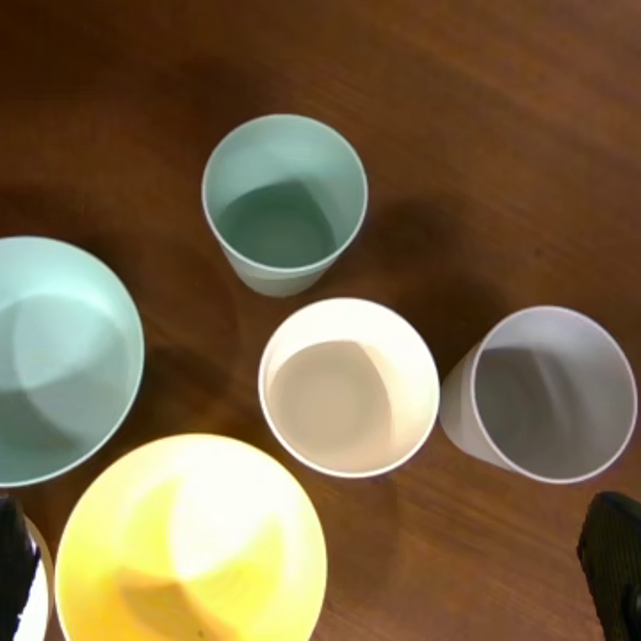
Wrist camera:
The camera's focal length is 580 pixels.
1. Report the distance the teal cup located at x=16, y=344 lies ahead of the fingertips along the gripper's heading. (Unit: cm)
It's 20.9 cm.
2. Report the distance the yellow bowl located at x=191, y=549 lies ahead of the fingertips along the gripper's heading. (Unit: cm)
It's 14.8 cm.
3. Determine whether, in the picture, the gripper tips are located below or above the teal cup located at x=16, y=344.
The gripper tips appear below the teal cup located at x=16, y=344 in the picture.
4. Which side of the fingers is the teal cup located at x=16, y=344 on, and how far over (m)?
0.164 m to the left, roughly.
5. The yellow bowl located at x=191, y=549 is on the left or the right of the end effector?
Left.
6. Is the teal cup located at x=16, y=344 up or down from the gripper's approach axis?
It's down.
